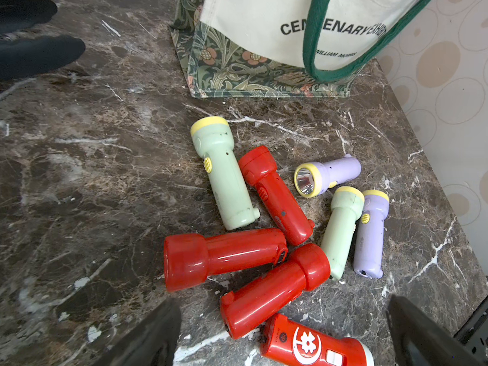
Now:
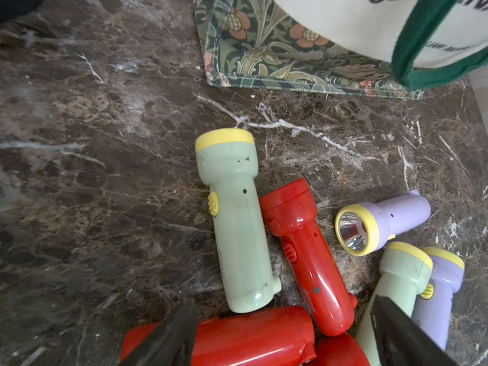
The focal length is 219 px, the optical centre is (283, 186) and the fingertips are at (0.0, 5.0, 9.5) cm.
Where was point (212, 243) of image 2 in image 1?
[209, 196]
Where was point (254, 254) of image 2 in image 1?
[238, 191]
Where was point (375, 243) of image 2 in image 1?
[320, 185]
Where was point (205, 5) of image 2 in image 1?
[183, 46]
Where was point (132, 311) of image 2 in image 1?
[162, 238]
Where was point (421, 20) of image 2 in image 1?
[309, 40]
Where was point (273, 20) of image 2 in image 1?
[230, 50]
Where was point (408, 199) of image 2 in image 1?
[343, 159]
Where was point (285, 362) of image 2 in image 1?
[268, 256]
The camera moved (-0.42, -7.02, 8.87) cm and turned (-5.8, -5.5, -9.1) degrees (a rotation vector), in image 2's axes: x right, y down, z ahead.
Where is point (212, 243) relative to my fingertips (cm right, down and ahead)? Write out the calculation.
Match in image 1: (209, 196)
Lens distortion: small
With the camera's turn undone = (209, 196) rotated by (5.8, 5.5, 9.1) degrees = (233, 164)
Shift in y = 164 − 243 = -79 px
Pixels from centre = 164 − 186 = -22 px
Depth = (focal length × move down − pixels from centre × move ahead) / shift = (219 × (-7.02) − (-22) × 8.87) / (-79) = (-1537.38 − (-195.14)) / (-79) = -1342.24 / (-79) = 17.0 cm
Right of the camera ≈ -5.5 cm
Down from the camera ≈ 4.2 cm
From the fingertips = (right, down, depth) − fingertips = (-5.5, 4.2, 17.0) − (0.0, 5.0, 9.5) = (-5.5, -0.8, 7.5) cm
If I closed now, would that point be between the fingertips? no
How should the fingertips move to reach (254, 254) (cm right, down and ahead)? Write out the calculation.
Match in image 1: (238, 191)
Lens distortion: small
With the camera's turn undone = (238, 191) rotated by (5.8, 5.5, 9.1) degrees = (261, 163)
Shift in y = 163 − 254 = -91 px
Pixels from centre = 163 − 186 = -23 px
Depth = (focal length × move down − pixels from centre × move ahead) / shift = (219 × (-7.02) − (-23) × 8.87) / (-91) = (-1537.38 − (-204.01)) / (-91) = -1333.37 / (-91) = 14.7 cm
Right of the camera ≈ -1.9 cm
Down from the camera ≈ 4.3 cm
From the fingertips = (right, down, depth) − fingertips = (-1.9, 4.3, 14.7) − (0.0, 5.0, 9.5) = (-1.9, -0.7, 5.2) cm
If I closed now, would that point be between the fingertips? no
